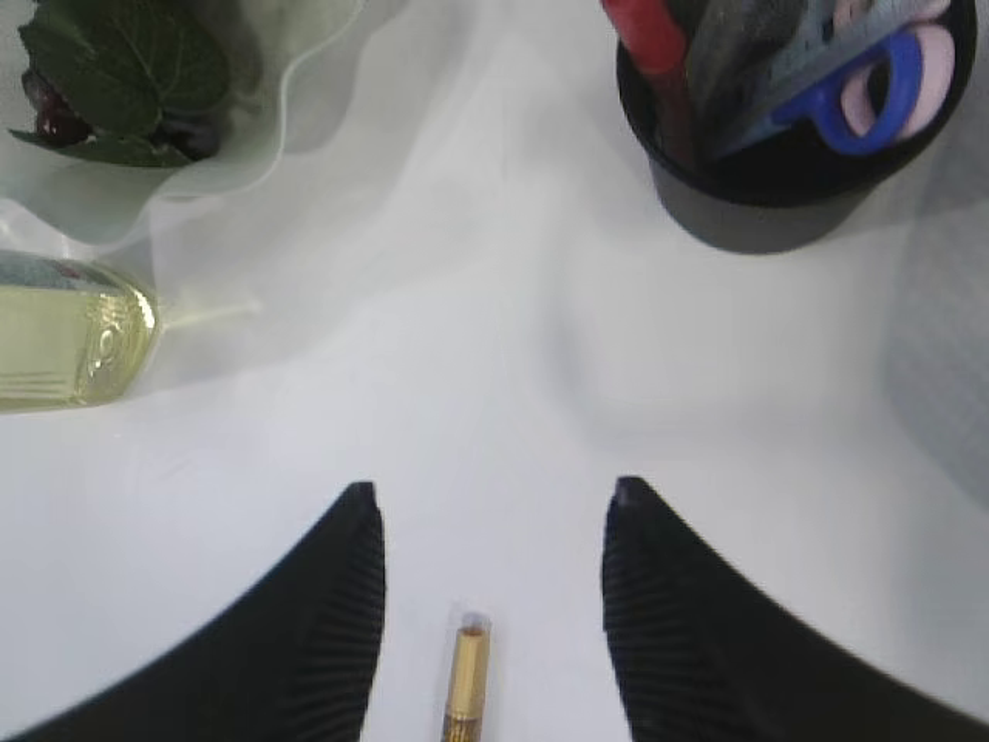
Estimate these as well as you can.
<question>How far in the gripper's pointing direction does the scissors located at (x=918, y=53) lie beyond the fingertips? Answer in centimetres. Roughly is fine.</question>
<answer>Approximately 8 cm</answer>
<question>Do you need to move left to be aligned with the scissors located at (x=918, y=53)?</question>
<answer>No</answer>
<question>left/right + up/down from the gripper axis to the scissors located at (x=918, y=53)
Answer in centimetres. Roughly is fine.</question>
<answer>Right by 10 cm; up by 6 cm</answer>
